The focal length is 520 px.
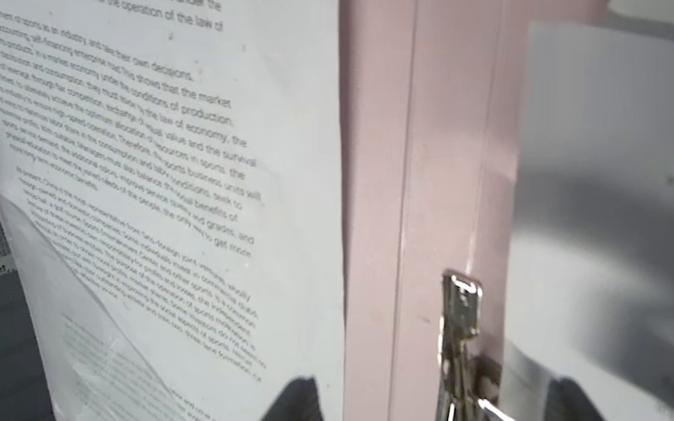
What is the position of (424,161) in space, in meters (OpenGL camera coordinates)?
(0.020, 0.011, -0.118)

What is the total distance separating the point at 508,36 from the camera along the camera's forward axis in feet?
0.300

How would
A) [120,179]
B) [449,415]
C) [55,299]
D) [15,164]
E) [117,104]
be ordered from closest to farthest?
1. [449,415]
2. [117,104]
3. [120,179]
4. [15,164]
5. [55,299]

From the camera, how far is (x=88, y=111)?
207 mm

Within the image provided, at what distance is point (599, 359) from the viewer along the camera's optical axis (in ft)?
0.322

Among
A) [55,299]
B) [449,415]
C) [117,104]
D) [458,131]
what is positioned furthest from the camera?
[55,299]

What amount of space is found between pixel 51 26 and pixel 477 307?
0.172 metres

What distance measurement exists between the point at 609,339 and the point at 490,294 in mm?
28

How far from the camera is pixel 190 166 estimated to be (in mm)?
181

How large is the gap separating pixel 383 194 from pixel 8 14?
166 mm

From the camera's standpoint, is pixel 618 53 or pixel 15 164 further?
pixel 15 164

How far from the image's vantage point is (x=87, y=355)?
31.5 cm

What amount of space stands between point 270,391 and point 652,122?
168mm

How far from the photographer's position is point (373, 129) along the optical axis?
0.125m

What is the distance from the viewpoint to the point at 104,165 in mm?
217

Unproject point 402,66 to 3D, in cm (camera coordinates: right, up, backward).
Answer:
(1.5, 3.0, -11.2)

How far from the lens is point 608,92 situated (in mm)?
79

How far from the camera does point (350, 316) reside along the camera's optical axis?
16.3 centimetres

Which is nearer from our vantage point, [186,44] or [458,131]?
[458,131]

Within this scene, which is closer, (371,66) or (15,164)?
(371,66)

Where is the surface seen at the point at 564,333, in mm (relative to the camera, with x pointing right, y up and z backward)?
(45, -23, -103)

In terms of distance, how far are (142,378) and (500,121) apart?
23.2 cm

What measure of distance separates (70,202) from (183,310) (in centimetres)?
7.0
